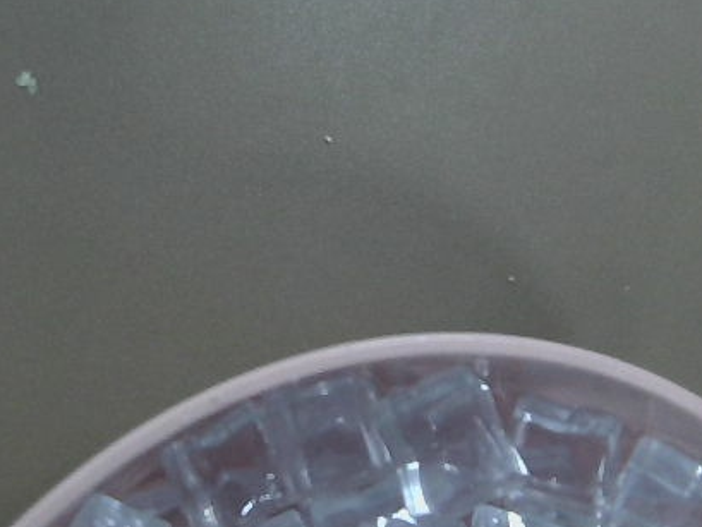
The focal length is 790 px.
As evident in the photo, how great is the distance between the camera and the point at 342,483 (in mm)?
170

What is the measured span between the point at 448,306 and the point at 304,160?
61 millimetres

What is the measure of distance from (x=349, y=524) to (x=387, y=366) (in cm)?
3.5

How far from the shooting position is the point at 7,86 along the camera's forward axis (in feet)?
0.680

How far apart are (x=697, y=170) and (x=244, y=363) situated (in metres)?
0.161

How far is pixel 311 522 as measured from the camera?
0.169 metres

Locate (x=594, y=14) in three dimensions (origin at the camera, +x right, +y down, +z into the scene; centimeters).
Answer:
(7.7, -7.9, 25.9)

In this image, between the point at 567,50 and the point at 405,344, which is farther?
the point at 567,50

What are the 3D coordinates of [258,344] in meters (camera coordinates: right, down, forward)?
(-0.026, 0.023, 0.224)

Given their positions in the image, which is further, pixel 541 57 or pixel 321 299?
pixel 541 57

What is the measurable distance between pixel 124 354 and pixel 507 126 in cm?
13.4

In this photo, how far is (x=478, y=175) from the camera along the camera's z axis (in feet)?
0.806

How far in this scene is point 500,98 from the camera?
24.9 cm

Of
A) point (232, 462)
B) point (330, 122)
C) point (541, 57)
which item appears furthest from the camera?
point (541, 57)

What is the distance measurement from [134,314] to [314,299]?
0.051 meters

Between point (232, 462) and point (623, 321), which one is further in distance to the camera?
point (623, 321)

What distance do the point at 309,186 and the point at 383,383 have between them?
80 mm

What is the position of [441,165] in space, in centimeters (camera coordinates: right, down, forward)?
(2.7, -3.0, 24.2)

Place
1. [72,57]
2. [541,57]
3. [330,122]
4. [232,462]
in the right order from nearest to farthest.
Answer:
[232,462], [72,57], [330,122], [541,57]

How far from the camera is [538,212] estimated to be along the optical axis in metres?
0.251

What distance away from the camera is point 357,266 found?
0.767 feet

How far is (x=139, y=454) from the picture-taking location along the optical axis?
16.8cm

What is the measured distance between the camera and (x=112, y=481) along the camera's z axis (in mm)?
164
